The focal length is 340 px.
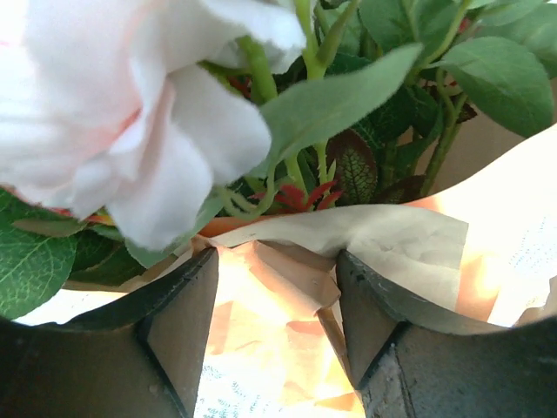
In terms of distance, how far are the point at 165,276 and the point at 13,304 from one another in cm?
4.8

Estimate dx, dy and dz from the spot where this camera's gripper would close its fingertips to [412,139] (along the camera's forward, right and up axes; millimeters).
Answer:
(1, 61, 52)

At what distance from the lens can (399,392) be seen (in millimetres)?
71

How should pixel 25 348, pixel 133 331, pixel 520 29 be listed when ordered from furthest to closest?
pixel 520 29
pixel 133 331
pixel 25 348

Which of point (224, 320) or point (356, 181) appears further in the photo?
point (224, 320)

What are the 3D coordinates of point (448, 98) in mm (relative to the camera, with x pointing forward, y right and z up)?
(140, 70, 47)

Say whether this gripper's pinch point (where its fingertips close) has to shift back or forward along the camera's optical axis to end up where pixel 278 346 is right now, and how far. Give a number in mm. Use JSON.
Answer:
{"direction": "forward", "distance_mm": 26}

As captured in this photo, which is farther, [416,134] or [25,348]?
[416,134]

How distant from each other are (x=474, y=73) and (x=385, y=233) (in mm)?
64

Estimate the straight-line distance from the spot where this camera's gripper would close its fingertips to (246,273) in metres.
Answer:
0.016

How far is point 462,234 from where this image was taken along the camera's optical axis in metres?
0.141

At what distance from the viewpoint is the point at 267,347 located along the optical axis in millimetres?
177

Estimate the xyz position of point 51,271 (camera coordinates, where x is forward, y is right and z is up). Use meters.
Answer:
(0.111, -0.075, -0.019)

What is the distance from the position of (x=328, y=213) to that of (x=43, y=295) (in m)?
0.101

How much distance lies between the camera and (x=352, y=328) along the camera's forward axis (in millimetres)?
114

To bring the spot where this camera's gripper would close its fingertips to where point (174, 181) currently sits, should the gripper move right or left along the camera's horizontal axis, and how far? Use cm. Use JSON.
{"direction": "left", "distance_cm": 1.9}

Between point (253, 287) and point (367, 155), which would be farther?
point (253, 287)

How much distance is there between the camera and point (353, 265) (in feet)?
0.391

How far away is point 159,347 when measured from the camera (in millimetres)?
78

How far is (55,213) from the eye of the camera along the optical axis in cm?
11.3

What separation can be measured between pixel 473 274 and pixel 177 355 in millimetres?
135

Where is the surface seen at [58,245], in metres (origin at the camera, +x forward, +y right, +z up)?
(0.113, -0.075, -0.011)

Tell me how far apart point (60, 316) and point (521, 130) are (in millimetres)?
206

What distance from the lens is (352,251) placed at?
0.460 feet

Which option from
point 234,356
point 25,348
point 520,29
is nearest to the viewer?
point 25,348

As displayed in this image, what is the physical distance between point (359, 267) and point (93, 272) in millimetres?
96

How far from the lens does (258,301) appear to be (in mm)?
162
